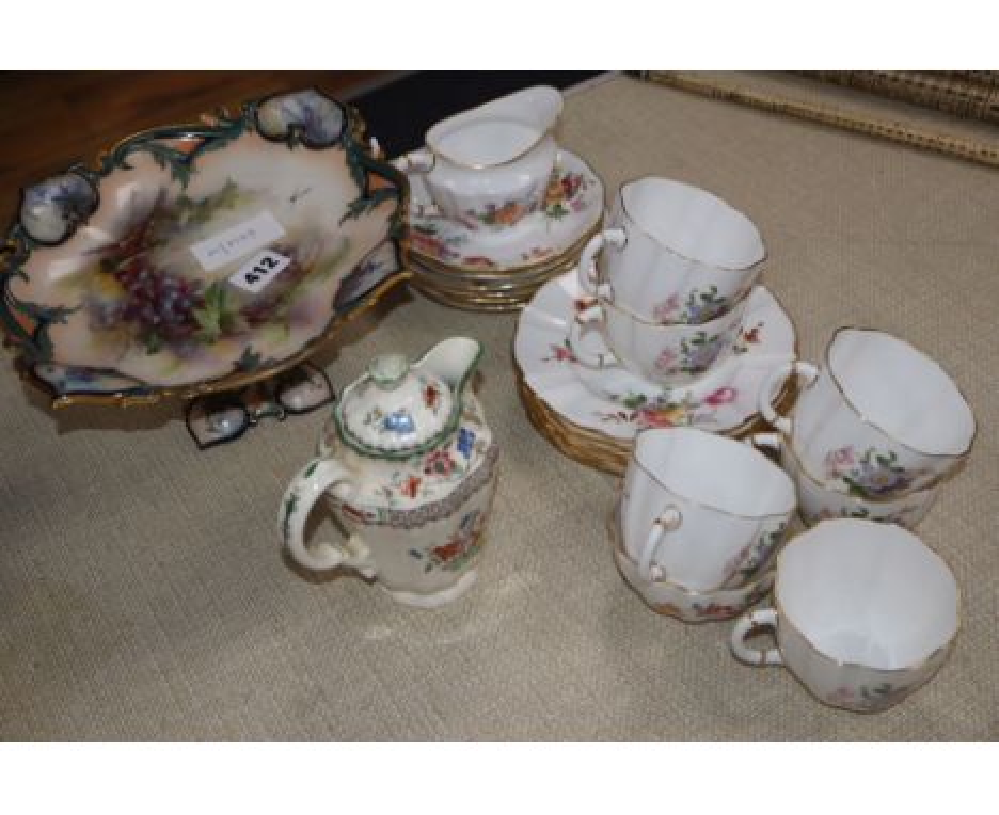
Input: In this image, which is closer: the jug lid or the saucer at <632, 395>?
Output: The jug lid
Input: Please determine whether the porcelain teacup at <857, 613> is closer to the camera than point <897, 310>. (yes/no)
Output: Yes
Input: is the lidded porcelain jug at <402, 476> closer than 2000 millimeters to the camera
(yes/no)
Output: Yes
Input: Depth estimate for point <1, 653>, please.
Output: 786 millimeters
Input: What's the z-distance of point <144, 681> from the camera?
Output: 776 millimeters
